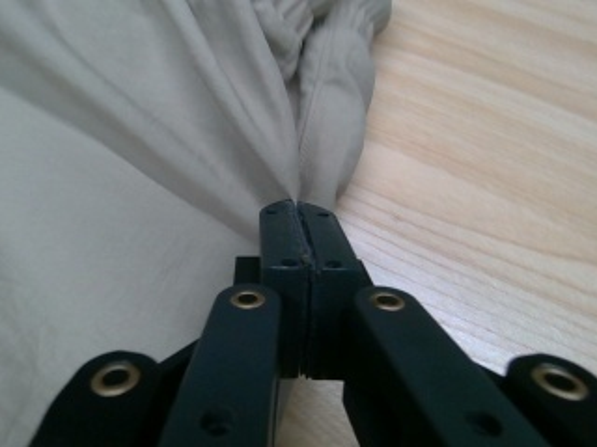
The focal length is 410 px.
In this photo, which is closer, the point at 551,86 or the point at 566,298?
the point at 566,298

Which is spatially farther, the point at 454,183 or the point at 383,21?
the point at 383,21

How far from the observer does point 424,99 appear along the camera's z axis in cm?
16.4

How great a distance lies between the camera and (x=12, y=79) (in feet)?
0.47

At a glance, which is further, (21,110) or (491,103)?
(491,103)

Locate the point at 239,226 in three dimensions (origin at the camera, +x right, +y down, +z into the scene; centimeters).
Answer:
(-1.7, 0.1, 11.3)

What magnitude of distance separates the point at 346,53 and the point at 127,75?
7.8 centimetres

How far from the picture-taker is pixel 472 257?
134mm

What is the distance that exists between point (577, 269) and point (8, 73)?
209 millimetres

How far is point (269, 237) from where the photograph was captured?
3.46 inches

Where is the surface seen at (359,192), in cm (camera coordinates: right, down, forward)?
(2.0, -1.1, 14.2)

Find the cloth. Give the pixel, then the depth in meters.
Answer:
(277, 140), 0.121 meters

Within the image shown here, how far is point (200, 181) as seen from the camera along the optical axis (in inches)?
4.62

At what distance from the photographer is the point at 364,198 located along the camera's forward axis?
14.1cm

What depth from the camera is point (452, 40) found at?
0.18 meters

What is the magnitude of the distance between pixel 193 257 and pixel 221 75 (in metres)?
0.06

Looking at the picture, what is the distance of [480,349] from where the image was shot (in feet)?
0.40

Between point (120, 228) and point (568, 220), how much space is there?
5.66 inches
